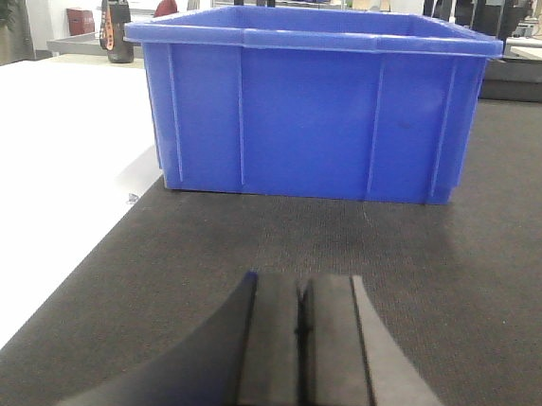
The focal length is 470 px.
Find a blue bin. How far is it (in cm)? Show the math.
Position in the image: (313, 105)
Edges: (149, 94), (474, 112)
Size in pixels = sqrt((474 - 149)^2 + (112 - 94)^2) = 325 px
Real size ≈ 32.6 cm
Distance from the camera = focal length * real size / size in pixels = 470 * 32.6 / 325 = 47.1 cm
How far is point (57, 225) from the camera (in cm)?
47.2
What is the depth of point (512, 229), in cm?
46.4
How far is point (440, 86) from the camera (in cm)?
45.1
